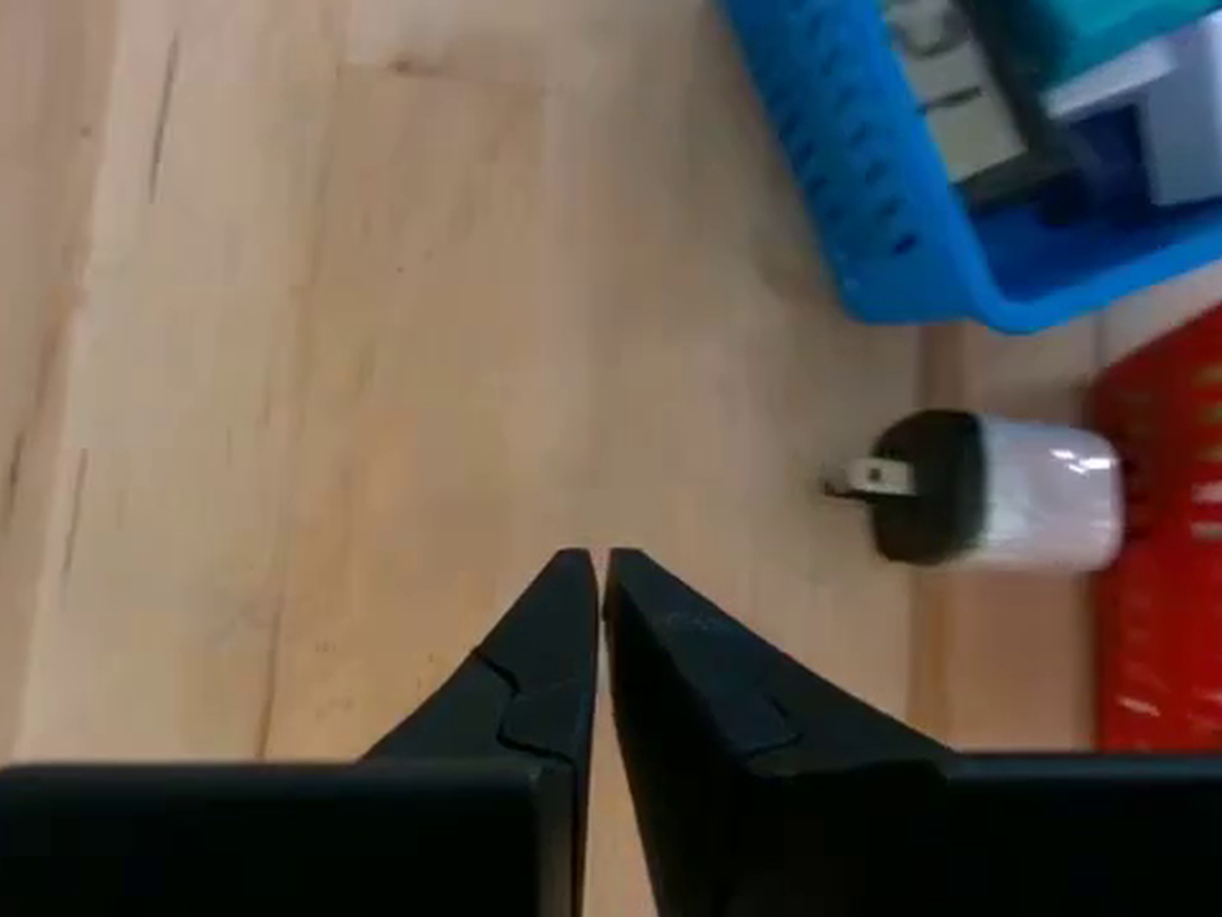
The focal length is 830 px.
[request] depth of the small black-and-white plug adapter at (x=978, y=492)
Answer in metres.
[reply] 0.157 metres
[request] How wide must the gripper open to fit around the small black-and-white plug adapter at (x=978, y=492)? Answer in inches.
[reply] 1.2 inches
